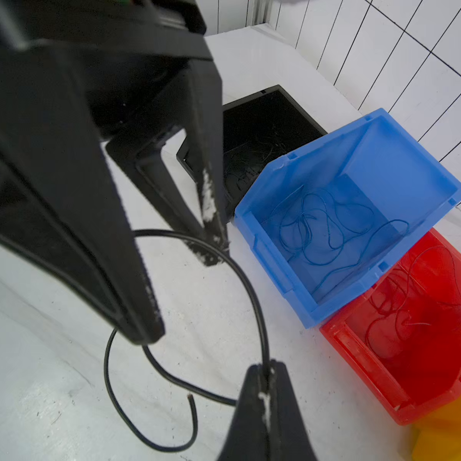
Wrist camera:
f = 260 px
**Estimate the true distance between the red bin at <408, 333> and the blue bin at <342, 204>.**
Just about 7.6 inches.

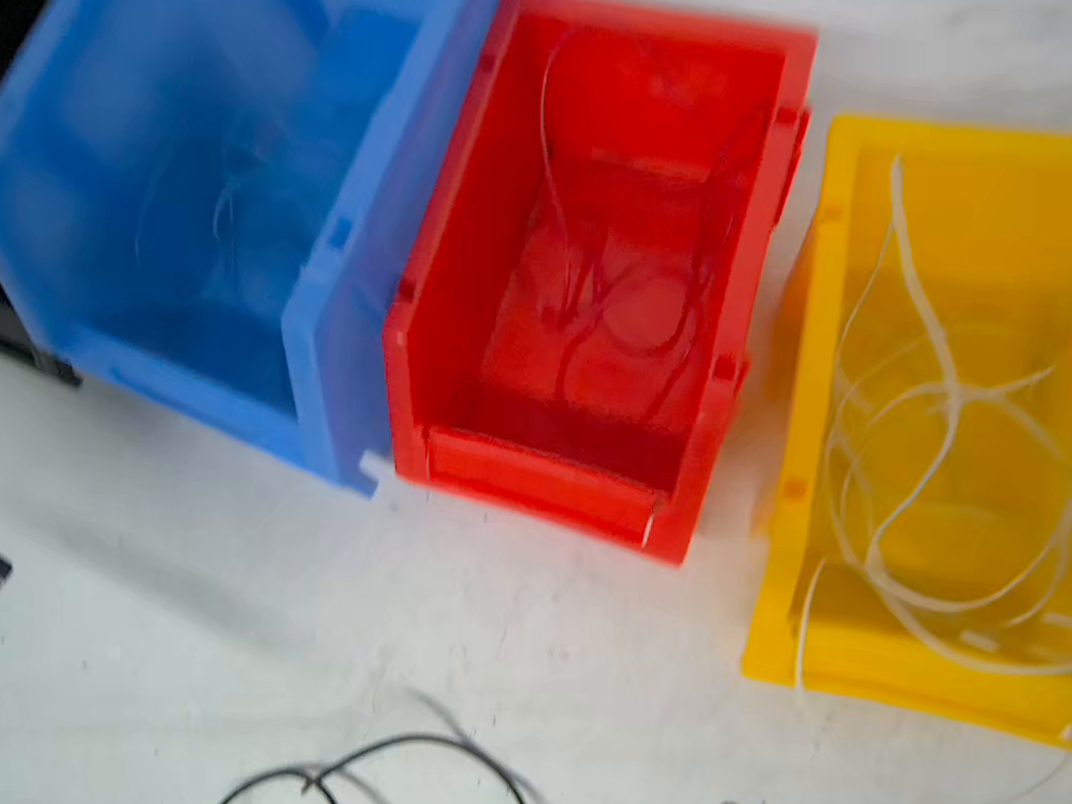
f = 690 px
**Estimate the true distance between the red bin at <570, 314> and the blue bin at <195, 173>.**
Just about 7.3 inches.

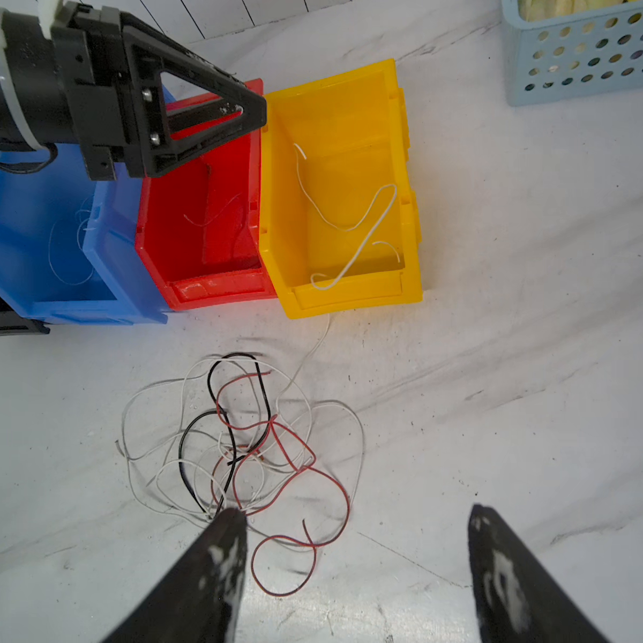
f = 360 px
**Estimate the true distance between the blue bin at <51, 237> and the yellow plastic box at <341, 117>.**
Just about 13.0 inches.

